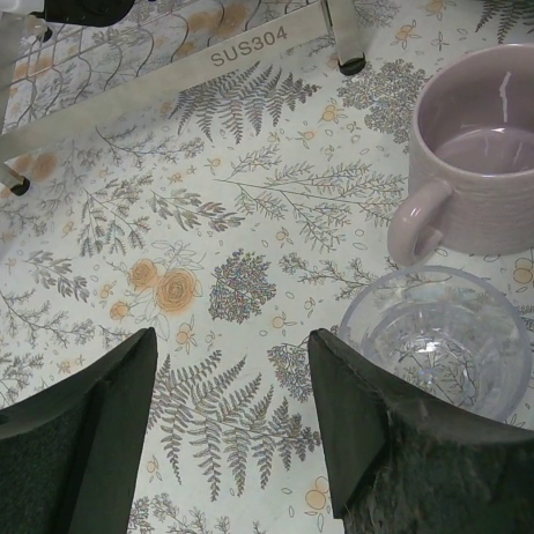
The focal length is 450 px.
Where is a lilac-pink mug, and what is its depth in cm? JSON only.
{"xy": [506, 121], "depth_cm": 29.3}
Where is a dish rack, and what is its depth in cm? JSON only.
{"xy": [170, 45], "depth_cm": 51.4}
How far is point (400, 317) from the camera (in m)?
0.304
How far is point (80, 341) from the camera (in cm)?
40.7
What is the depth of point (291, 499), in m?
0.291
